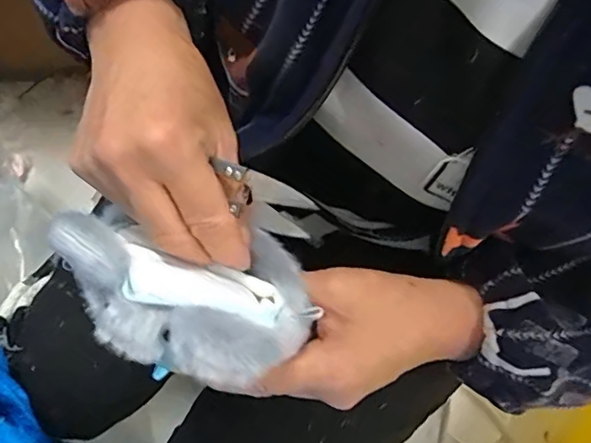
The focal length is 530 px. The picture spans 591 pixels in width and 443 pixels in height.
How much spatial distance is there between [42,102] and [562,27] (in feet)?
2.73

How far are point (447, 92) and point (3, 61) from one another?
773mm

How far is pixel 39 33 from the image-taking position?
0.76 m

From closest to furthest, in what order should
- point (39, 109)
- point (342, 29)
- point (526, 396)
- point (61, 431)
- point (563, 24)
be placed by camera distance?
point (563, 24)
point (342, 29)
point (526, 396)
point (61, 431)
point (39, 109)

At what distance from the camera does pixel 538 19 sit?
20.1cm

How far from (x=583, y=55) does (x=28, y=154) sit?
2.665 feet

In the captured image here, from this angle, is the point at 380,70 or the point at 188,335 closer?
the point at 188,335

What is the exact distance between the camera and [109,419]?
0.41 meters

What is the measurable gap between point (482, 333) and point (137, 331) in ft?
0.57

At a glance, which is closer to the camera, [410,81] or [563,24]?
[563,24]

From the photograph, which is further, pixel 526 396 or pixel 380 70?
pixel 526 396

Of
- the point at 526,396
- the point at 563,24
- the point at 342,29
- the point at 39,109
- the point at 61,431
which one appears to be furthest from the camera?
the point at 39,109

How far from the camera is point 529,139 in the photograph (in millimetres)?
216

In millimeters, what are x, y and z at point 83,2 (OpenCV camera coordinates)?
(-98, -101, 246)

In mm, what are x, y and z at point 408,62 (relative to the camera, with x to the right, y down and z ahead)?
(49, -69, 233)

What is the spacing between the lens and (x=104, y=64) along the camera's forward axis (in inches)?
9.74

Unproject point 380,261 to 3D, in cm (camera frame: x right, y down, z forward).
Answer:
(5.8, 2.7, 36.4)

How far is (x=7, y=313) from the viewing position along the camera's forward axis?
0.41m

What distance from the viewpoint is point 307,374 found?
0.853ft

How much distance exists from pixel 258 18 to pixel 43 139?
697 mm

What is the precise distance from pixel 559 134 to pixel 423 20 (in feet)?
0.23

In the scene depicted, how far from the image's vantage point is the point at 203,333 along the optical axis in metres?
0.22

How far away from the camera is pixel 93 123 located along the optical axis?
0.23 metres
